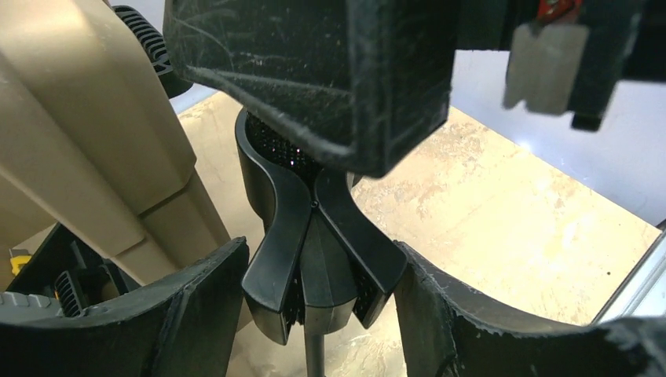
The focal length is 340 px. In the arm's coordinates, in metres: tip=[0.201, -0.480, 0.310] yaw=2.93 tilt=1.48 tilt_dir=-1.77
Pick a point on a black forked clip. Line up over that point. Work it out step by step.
Black forked clip: pixel (327, 267)
Spot straight below the gripper: (320, 247)
Gap right in the image ≈ 0.008 m
Gap up in the image ≈ -0.026 m
Image right, in the arm's axes = (cos(yaw), sin(yaw)) = (cos(2.93), sin(2.93)) = (-0.978, 0.210)
Image up, in the arm's axes = (-sin(yaw), cos(yaw)) = (-0.210, -0.978)
Move = gap right × image right + gap up × image up = 0.008 × (-0.978, 0.210) + (-0.026) × (-0.210, -0.978) = (-0.002, 0.027) m
Target = tip + move = (0.201, -0.480) + (-0.002, 0.027) = (0.199, -0.453) m
Distance to move = √((-0.002)² + 0.027²) = 0.027 m
Lined up to begin with (within 0.02 m)? 0.027 ≥ 0.02, so no
